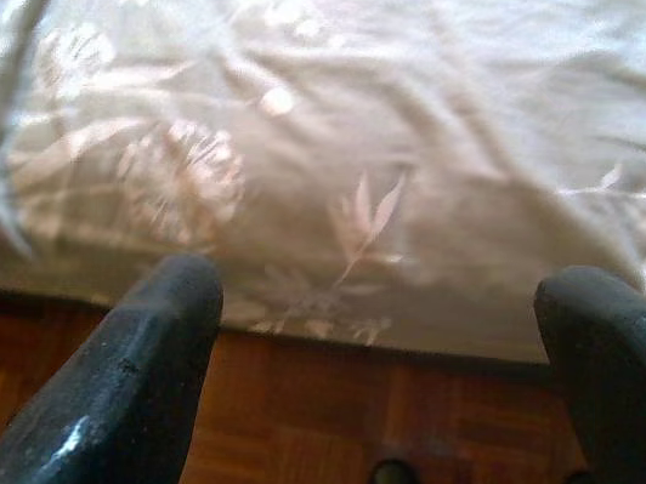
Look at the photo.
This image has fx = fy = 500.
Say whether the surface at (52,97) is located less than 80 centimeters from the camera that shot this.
Yes.
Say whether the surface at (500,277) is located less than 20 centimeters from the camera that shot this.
No.
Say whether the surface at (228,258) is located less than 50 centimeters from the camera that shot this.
Yes.
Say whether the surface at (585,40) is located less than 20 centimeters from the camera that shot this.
No.
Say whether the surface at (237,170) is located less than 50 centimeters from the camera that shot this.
Yes.
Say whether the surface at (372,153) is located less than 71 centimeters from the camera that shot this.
Yes.
